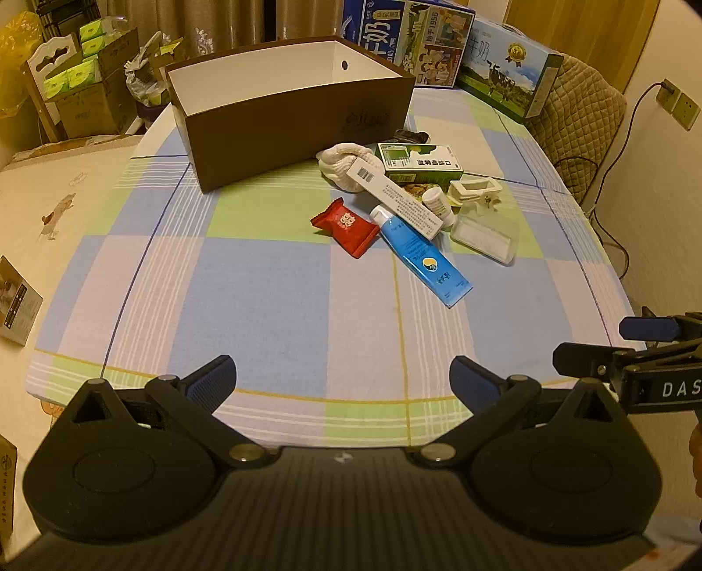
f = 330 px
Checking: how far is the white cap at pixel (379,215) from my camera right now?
0.372 m
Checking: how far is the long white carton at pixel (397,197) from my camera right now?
0.361 m
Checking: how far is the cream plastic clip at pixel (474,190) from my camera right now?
0.422 m
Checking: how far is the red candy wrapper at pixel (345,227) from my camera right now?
0.361 m
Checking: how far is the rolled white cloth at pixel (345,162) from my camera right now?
0.399 m
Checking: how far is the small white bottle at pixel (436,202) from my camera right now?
0.375 m
